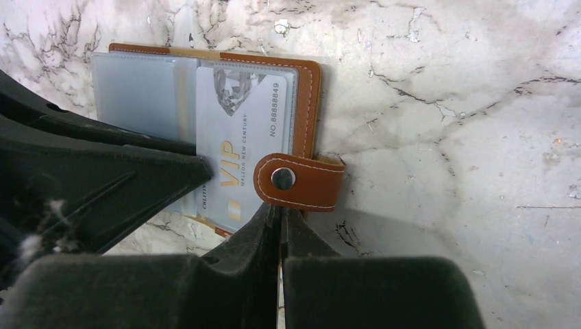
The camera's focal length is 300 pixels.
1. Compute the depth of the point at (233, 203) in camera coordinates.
The z-distance from the camera to the point at (233, 203) is 6.5in.
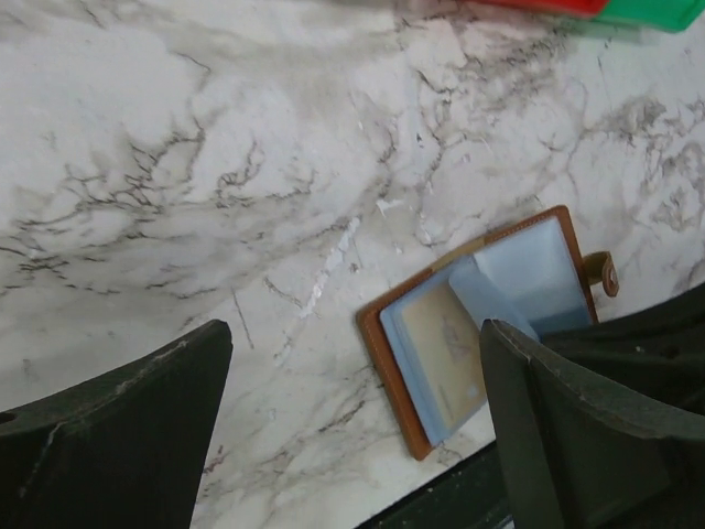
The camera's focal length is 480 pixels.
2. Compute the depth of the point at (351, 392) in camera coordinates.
The z-distance from the camera to the point at (351, 392) is 10.3in.
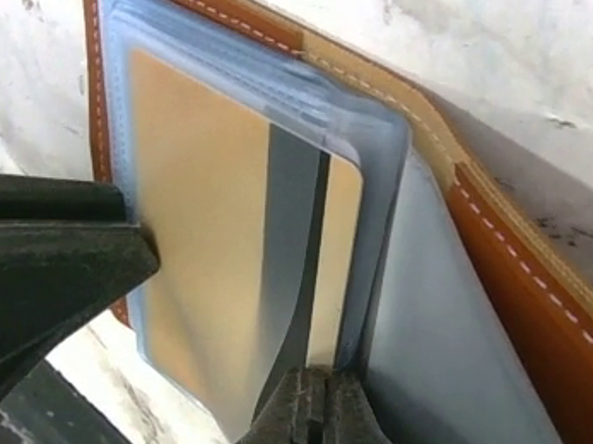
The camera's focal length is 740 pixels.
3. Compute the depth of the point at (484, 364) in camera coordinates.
The z-distance from the camera to the point at (484, 364) is 4.3in.
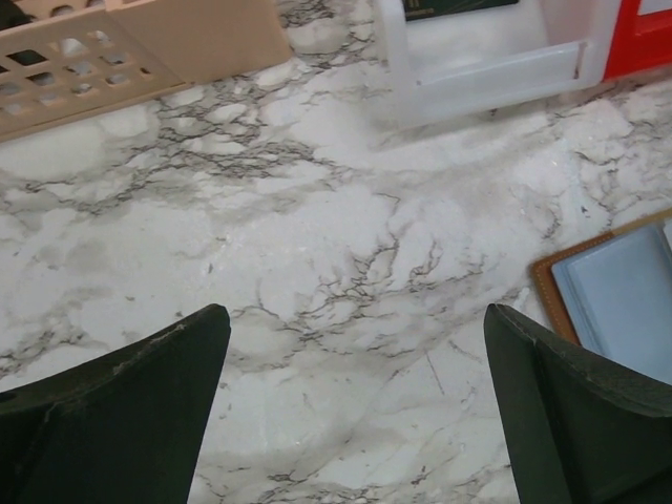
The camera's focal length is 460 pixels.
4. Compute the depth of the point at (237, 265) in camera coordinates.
The z-distance from the camera to the point at (237, 265) is 11.7in.
